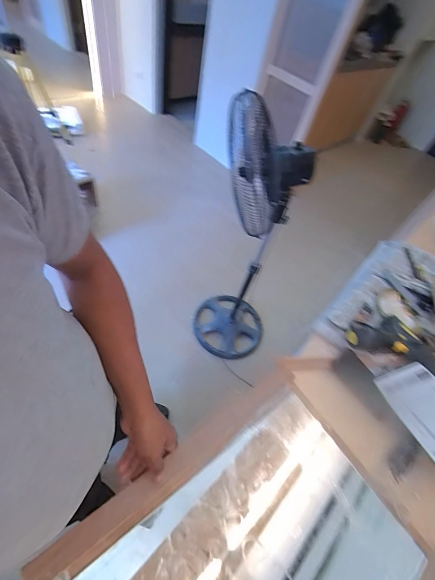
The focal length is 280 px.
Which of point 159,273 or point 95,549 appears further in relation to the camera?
point 159,273

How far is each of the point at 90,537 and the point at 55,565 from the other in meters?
0.049

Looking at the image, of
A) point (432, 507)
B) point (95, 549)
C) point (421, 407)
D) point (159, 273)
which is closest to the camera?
point (95, 549)

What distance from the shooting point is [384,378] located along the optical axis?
0.649 metres

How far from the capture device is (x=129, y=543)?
43.1 cm

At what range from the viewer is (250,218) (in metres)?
1.088

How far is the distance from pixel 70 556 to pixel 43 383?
1.157 feet

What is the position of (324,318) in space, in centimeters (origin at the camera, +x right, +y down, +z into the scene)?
(28.9, 7.7, 74.6)

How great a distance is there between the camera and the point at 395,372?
0.658 meters

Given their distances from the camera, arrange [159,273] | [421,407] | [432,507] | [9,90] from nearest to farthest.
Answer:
[9,90]
[432,507]
[421,407]
[159,273]

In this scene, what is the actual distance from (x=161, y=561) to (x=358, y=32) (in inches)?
113.31

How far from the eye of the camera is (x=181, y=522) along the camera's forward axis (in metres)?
0.456

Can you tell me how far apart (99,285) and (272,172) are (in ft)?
2.283

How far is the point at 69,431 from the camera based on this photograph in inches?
10.54

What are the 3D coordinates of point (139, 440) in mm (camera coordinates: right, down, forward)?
(-121, 232, 428)

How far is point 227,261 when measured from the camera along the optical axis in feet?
6.350

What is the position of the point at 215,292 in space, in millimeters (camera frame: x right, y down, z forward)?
(-16, 13, 1743)

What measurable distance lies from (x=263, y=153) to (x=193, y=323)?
98.0cm

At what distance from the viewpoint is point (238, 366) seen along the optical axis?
1492 millimetres

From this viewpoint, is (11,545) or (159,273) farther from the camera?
(159,273)

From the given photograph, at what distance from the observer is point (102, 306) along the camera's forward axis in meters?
0.419

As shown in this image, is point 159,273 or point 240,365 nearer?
point 240,365

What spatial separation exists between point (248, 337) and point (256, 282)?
354 mm
